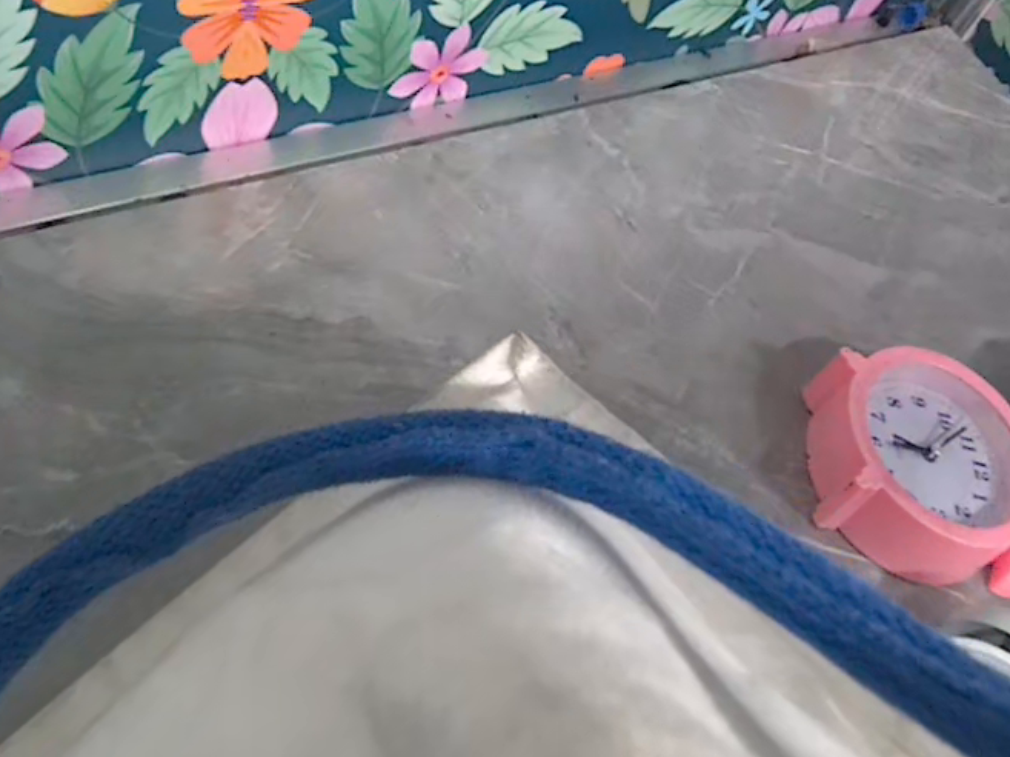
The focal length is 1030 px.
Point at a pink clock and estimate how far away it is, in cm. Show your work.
Location: (926, 470)
Endpoints: (922, 350), (929, 584)
Size in pixels = √((929 − 922)² + (584 − 350)²) = 234 px
Real size ≈ 11.3 cm
Depth = focal length × real size ÷ size in pixels = 1030 × 11.3 ÷ 234 = 49.7 cm
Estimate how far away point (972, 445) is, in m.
0.53
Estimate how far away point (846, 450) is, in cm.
48.9
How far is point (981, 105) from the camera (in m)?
0.76
